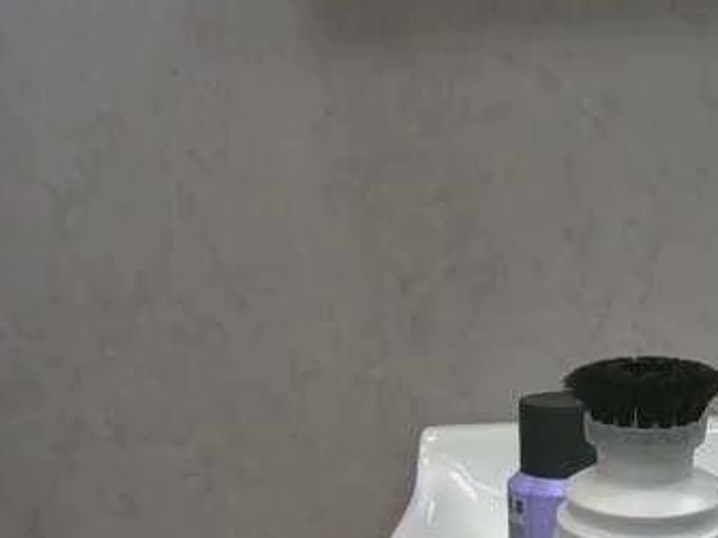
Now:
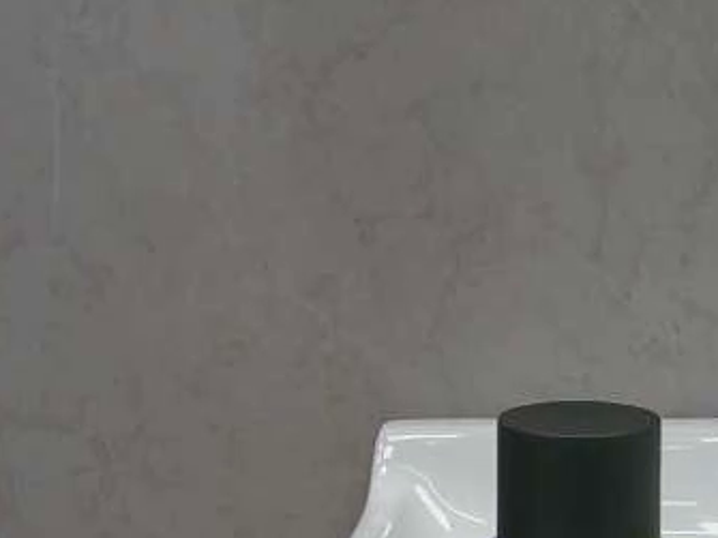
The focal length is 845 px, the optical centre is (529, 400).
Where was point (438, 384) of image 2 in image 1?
[462, 399]
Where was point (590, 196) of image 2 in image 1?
[572, 256]
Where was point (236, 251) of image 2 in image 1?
[310, 304]
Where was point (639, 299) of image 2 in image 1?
[611, 330]
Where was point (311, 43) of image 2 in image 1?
[364, 151]
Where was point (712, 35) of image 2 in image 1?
[657, 138]
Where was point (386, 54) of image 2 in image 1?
[420, 158]
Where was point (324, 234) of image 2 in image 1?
[375, 289]
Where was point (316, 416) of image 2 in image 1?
[370, 426]
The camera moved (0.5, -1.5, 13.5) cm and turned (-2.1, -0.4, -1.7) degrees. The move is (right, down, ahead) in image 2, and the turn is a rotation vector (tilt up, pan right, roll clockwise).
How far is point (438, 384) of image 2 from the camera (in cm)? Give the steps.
Match in image 1: (462, 399)
Lens distortion: small
Without the rotation = (462, 399) rotated by (2.1, 0.4, 1.7) degrees = (468, 366)
Parallax in x = 468 − 438 = 30 px
Pixels from centre = 468 − 529 = -61 px
Depth = (focal length × move right − pixels from centre × move ahead) ÷ parallax = (845 × 0.5 − (-61) × 13.5) ÷ 30 = (422.5 − (-823.5)) ÷ 30 = 1246 ÷ 30 = 41.5 cm
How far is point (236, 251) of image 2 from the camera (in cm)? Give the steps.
Match in image 1: (310, 304)
Lens distortion: small
Without the rotation = (310, 304) rotated by (2.1, 0.4, 1.7) degrees = (319, 266)
Parallax in x = 319 − 236 = 83 px
Pixels from centre = 319 − 529 = -210 px
Depth = (focal length × move right − pixels from centre × move ahead) ÷ parallax = (845 × 0.5 − (-210) × 13.5) ÷ 83 = (422.5 − (-2835)) ÷ 83 = 3257.5 ÷ 83 = 39.2 cm
